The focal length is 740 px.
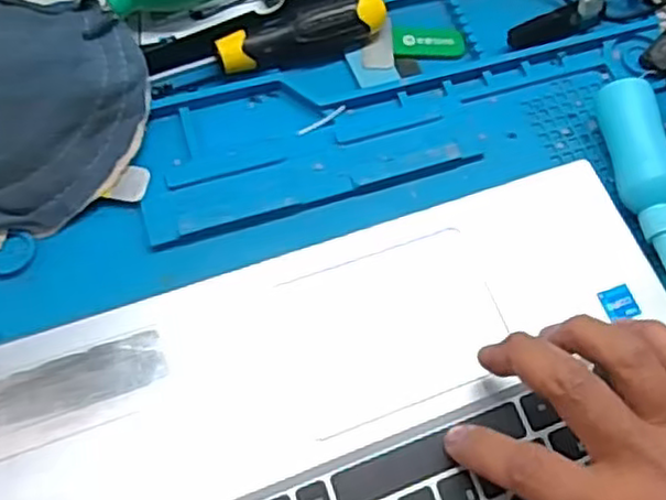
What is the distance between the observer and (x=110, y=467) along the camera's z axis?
13.70 inches

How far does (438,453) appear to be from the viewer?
345mm

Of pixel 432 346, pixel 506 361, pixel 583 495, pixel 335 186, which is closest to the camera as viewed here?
pixel 583 495

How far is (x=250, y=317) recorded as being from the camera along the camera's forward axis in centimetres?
36.6

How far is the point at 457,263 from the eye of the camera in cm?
38.2

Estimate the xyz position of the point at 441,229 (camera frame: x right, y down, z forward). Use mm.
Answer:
(60, -12, 392)

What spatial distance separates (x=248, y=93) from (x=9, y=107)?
4.91 inches

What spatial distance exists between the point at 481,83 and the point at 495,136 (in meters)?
0.04

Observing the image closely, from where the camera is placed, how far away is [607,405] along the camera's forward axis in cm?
28.9

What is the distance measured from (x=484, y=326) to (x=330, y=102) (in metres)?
0.16

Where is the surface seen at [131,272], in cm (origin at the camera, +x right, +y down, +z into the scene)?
(-9.9, 0.9, 38.9)

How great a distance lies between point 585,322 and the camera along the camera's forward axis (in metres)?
0.32

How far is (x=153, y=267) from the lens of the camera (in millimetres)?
390

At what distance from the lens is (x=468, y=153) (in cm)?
41.7

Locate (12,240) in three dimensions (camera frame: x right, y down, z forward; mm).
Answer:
(-158, -7, 395)

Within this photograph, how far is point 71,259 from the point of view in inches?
15.50

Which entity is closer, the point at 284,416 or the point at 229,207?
the point at 284,416

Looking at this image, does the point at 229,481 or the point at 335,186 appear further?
the point at 335,186

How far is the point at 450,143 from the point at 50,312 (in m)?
0.22

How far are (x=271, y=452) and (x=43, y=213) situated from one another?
16.9 centimetres

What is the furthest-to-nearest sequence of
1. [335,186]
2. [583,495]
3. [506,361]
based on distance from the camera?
[335,186] > [506,361] > [583,495]

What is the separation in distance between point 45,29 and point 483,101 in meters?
0.26

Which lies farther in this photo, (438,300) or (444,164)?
(444,164)
